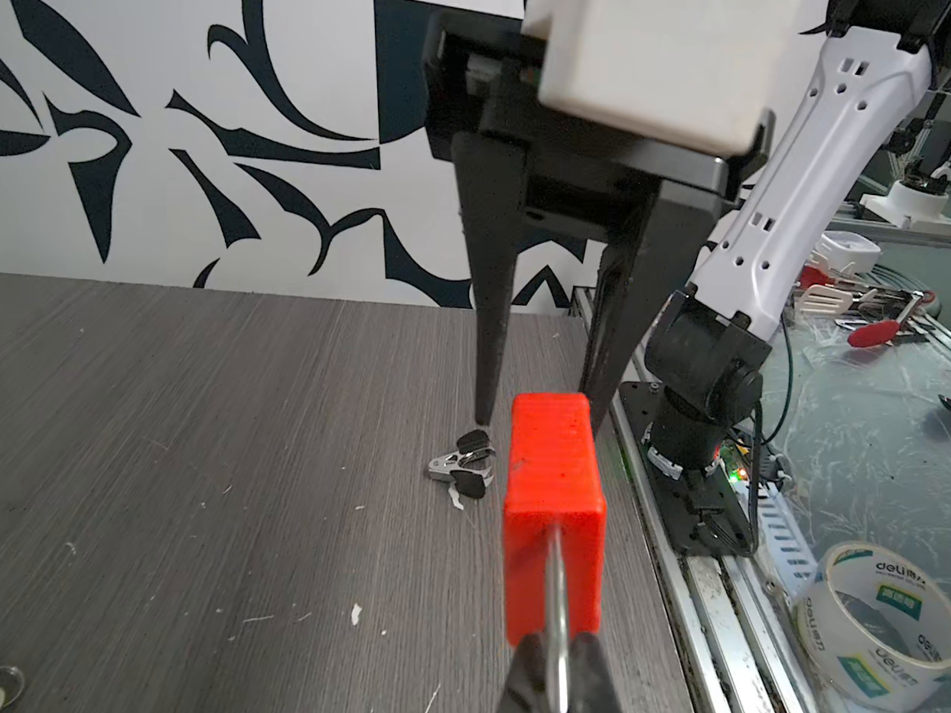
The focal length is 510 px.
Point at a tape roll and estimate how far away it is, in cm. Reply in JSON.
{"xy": [888, 676], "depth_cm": 30.9}
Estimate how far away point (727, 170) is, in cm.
14.4
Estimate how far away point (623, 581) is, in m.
0.379
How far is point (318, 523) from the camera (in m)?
0.375
